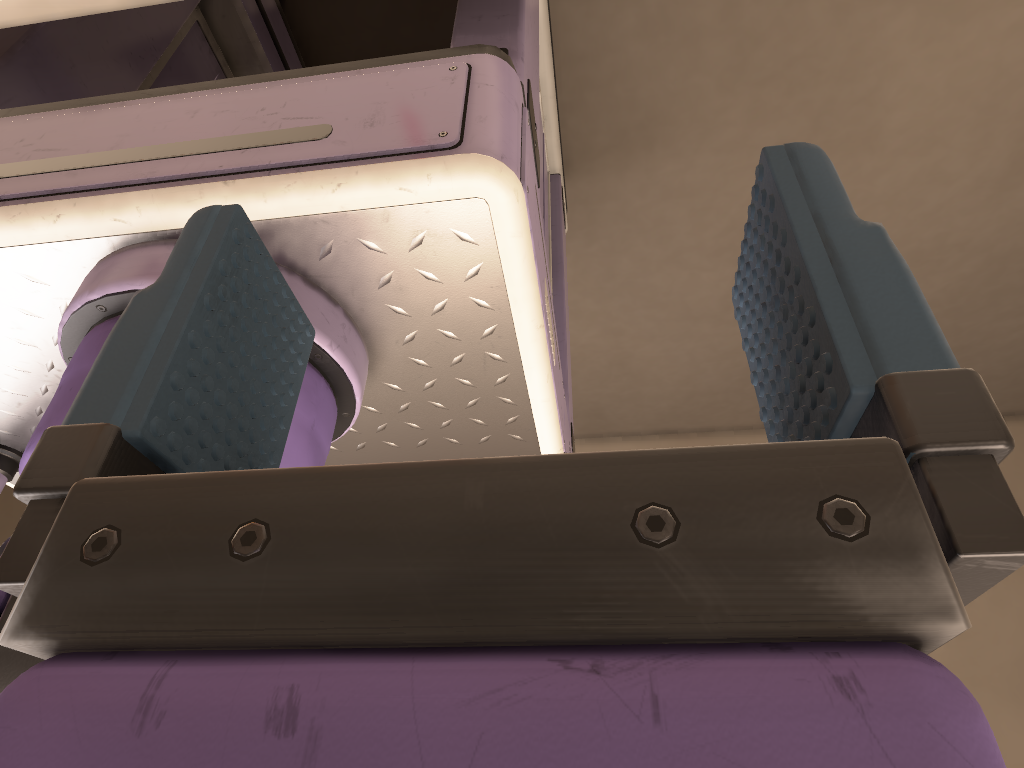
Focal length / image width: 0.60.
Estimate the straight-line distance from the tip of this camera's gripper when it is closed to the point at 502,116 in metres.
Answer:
0.27

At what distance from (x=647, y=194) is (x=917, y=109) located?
1.831 feet

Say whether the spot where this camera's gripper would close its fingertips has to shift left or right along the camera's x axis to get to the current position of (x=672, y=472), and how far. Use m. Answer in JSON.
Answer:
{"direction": "right", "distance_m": 0.019}

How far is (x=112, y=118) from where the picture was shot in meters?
0.42

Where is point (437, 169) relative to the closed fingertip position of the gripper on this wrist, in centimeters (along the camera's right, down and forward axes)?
(-3.8, -8.7, 20.6)

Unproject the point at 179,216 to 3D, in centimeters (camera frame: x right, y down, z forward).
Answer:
(-18.9, -9.5, 35.8)

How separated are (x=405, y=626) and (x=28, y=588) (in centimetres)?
4.3

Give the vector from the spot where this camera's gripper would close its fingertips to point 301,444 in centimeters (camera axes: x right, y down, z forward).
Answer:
(-12.3, 6.3, 24.4)

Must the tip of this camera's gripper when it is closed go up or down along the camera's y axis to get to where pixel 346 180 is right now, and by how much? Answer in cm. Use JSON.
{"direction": "up", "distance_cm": 8.4}

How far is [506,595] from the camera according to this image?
6.1cm

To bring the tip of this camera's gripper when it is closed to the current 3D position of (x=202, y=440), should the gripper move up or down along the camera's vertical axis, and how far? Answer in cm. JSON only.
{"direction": "down", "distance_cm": 3.6}

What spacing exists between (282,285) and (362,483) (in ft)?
0.26

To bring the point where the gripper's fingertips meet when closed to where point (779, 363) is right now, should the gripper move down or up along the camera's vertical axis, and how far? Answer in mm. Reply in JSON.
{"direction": "down", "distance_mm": 23}

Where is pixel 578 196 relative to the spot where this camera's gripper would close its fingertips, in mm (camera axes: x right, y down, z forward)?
(158, -415, 1351)

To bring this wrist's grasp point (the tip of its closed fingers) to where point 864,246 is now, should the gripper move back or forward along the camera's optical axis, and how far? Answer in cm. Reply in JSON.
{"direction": "back", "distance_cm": 3.9}

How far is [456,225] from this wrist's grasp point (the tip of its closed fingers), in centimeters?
23.9

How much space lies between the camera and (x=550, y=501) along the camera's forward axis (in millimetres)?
66

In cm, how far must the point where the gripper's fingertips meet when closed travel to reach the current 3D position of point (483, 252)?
25.0

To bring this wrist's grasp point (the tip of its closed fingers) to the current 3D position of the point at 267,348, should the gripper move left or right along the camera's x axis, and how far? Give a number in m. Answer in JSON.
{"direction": "left", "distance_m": 0.047}

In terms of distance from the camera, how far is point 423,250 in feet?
1.22
